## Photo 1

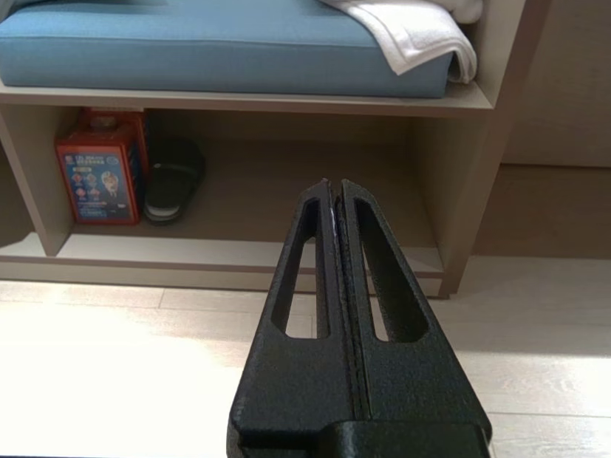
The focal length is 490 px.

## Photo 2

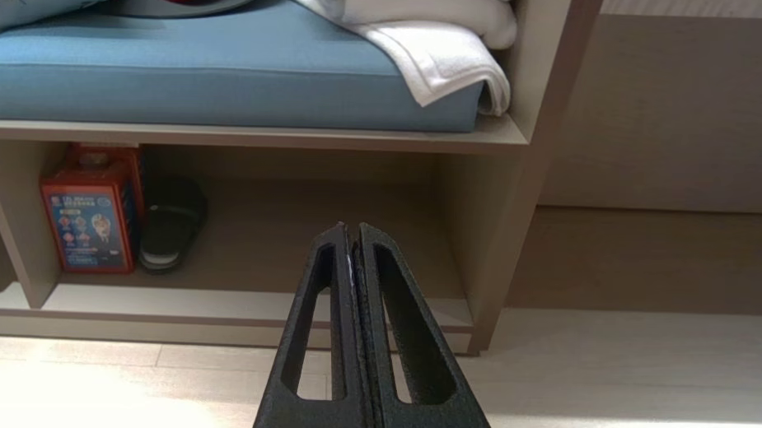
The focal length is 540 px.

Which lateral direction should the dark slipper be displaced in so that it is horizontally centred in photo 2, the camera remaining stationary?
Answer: Right.
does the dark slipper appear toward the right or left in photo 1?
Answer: Left.
